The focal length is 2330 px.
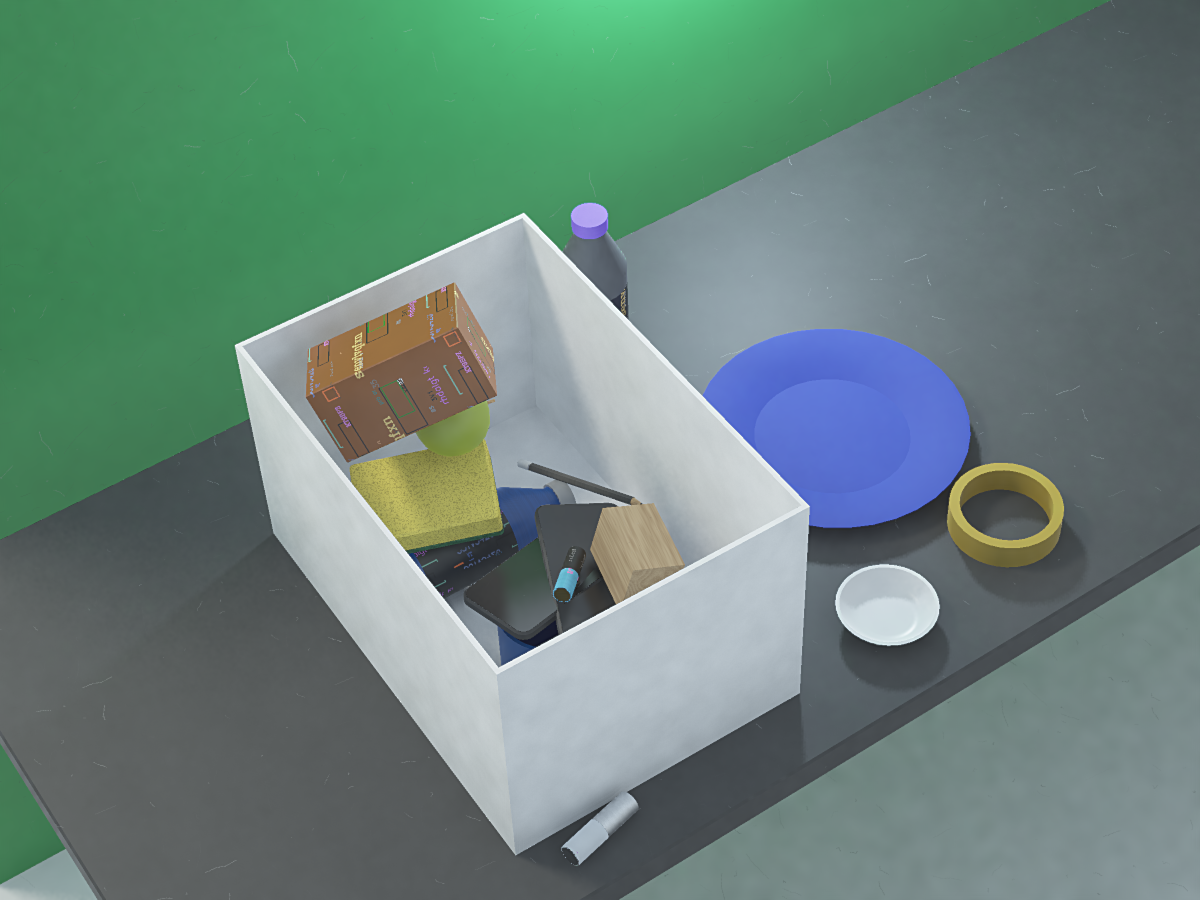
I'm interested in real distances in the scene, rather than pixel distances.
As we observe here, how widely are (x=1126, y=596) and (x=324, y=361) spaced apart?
122.2 cm

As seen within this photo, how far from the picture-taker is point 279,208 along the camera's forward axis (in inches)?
81.62

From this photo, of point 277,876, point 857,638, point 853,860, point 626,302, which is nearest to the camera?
point 277,876

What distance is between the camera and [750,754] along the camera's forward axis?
1772 millimetres

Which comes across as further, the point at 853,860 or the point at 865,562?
the point at 853,860

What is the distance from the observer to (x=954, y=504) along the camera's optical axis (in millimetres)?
1903

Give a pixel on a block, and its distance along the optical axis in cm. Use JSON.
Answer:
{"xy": [633, 549], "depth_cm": 173.0}

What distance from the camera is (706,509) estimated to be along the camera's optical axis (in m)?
1.799

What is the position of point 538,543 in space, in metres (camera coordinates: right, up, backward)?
(-0.048, -0.072, -1.804)

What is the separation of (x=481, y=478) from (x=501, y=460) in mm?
160

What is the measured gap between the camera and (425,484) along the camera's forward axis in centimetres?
182.3

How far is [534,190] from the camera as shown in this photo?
2254mm

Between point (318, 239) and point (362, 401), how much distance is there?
43.0cm

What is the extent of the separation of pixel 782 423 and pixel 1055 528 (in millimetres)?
256

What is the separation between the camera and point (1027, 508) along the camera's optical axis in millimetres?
1930

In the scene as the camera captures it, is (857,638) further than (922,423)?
No

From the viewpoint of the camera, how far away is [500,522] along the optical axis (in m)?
1.818

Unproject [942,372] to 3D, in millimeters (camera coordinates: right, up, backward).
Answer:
(296, 67, -2014)

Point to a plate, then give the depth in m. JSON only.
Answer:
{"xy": [846, 421], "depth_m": 1.997}
